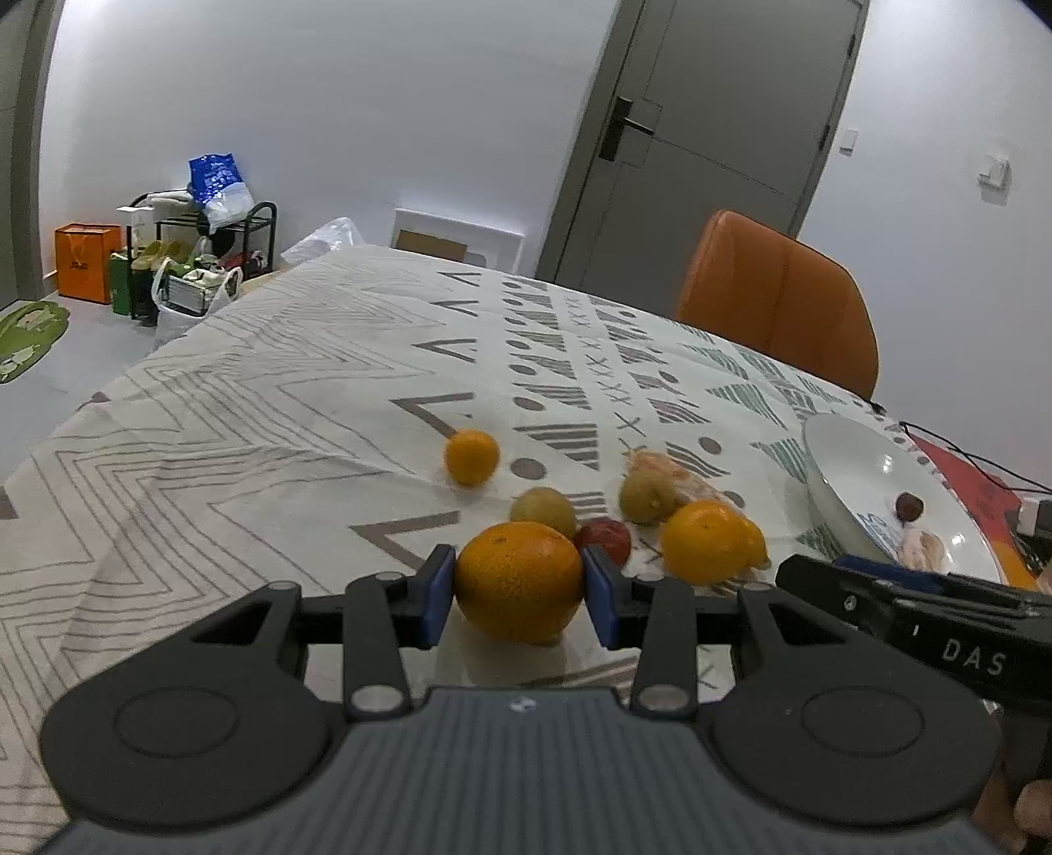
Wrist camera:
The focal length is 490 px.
<question>If the small orange at [473, 452] and the kiwi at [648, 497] swapped places, would the small orange at [473, 452] end up farther right in the picture?</question>
<answer>yes</answer>
<question>If the arm on the image's right takes whichever of the two is further right, which does it take, the kiwi or the small orange at [473, 452]?</question>
<answer>the kiwi</answer>
